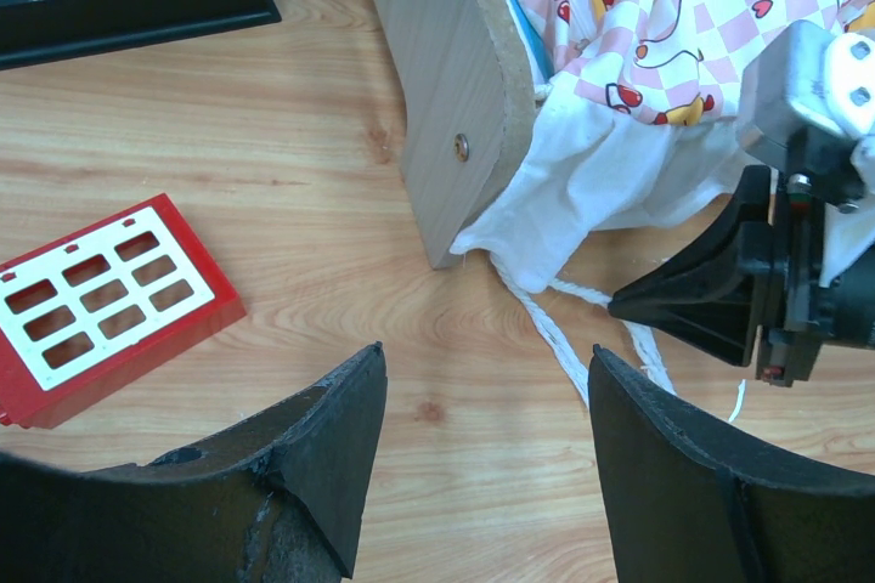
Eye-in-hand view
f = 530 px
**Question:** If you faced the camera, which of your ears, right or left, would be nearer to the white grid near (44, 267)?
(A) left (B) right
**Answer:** (B)

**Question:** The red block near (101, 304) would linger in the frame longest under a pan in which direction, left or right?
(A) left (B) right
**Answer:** (A)

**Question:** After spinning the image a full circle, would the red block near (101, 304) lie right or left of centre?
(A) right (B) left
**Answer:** (B)

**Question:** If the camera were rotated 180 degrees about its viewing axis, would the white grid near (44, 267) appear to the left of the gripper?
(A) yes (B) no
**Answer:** (B)

